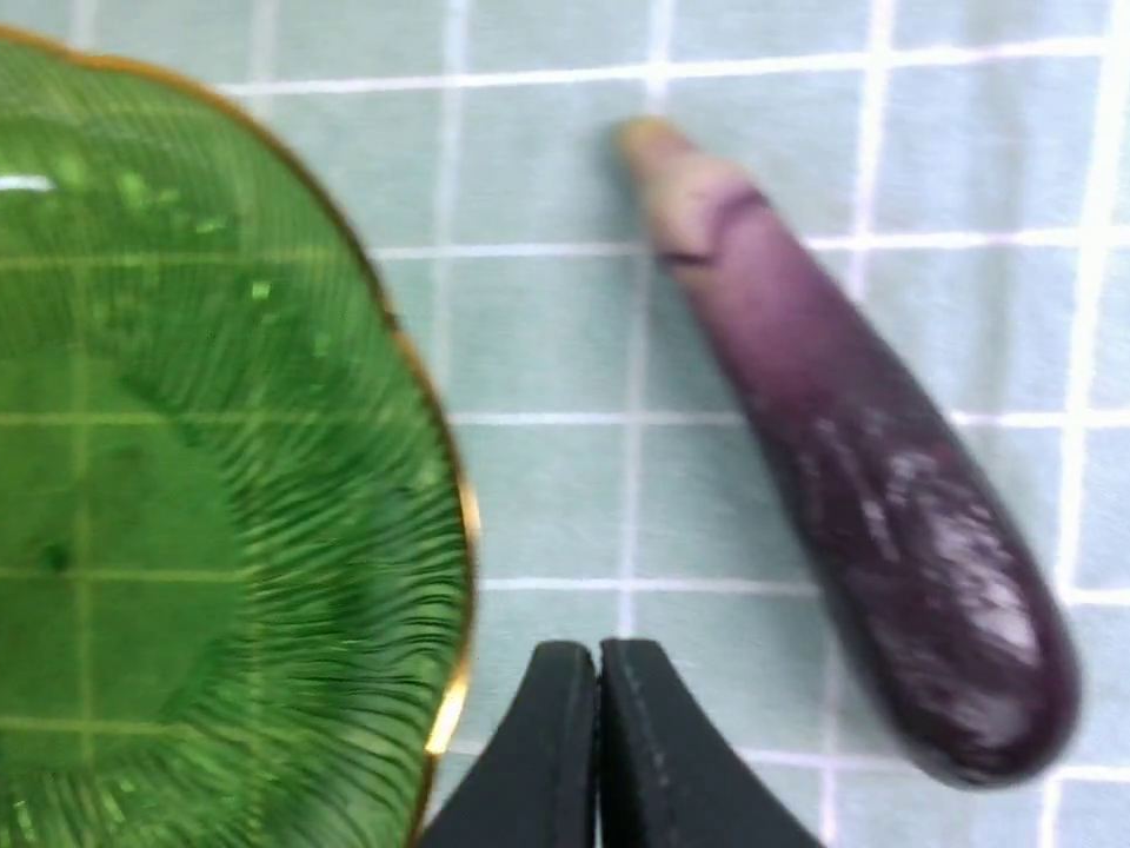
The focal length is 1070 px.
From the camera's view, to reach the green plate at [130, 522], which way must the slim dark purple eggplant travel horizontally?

left

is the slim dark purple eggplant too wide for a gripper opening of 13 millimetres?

yes

